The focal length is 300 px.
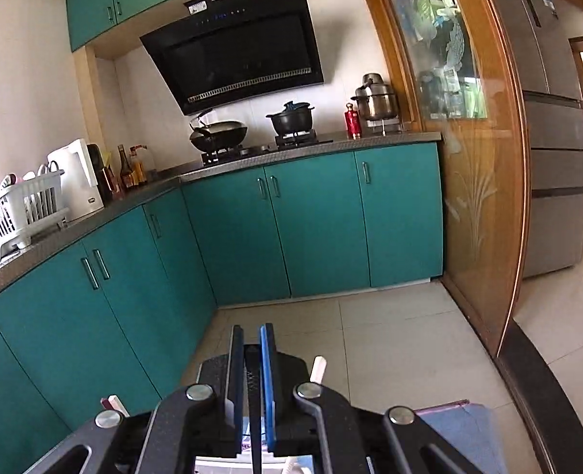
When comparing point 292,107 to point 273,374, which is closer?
point 273,374

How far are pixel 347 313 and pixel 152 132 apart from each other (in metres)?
1.653

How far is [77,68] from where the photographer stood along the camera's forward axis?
121.2cm

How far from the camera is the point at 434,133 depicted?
4.071 ft

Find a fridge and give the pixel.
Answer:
[558, 138]

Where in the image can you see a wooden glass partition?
(480, 216)

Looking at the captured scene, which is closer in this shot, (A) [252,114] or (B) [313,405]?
(B) [313,405]

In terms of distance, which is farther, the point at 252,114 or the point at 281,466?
the point at 252,114

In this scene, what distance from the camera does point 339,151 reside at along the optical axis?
130.5 centimetres

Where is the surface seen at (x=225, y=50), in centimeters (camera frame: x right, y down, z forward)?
(-32.6, -104.4, 138.4)

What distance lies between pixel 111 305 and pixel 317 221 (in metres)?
0.973

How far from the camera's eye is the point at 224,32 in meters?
1.287

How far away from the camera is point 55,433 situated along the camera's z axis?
0.413 m

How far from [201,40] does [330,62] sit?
0.779 meters

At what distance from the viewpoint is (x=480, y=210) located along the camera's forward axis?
3.367 feet

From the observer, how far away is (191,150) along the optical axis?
5.905 feet

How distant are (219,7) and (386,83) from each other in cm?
107.9

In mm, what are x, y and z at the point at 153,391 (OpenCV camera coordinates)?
(-476, 542, 863)

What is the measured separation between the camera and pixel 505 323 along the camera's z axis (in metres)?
0.863
